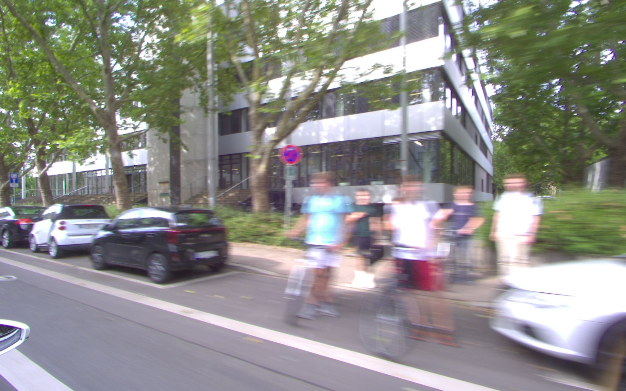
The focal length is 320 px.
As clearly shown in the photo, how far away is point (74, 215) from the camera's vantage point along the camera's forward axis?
367 inches

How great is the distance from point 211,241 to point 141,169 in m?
35.4

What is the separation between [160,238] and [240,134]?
23.2m

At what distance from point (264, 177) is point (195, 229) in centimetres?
473

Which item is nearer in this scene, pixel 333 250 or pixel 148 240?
pixel 333 250

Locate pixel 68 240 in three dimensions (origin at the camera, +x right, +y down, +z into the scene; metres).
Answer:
(-6.94, 1.24, 9.10)

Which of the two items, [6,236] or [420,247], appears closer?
[420,247]

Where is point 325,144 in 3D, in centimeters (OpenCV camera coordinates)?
(95, -361, 2396)

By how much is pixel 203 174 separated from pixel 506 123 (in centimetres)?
2104

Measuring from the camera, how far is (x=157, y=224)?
22.4 feet

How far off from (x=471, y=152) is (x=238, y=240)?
27.6m

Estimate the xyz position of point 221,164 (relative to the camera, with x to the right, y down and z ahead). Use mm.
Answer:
(-8490, -2731, 29876)

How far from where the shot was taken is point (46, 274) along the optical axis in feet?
22.3

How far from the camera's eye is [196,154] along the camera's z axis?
24.9 metres

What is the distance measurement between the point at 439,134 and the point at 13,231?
20373 millimetres

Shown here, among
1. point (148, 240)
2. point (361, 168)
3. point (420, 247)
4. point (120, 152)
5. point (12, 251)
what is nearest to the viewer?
point (420, 247)

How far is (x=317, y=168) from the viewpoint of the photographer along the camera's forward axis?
25.6 metres

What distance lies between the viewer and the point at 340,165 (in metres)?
32.6

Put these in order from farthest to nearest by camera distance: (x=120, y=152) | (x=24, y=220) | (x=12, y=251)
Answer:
(x=120, y=152), (x=24, y=220), (x=12, y=251)

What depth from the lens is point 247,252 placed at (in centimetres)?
924

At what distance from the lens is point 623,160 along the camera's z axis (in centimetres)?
1270

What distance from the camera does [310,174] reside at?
84.2ft

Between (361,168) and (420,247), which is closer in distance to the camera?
(420,247)
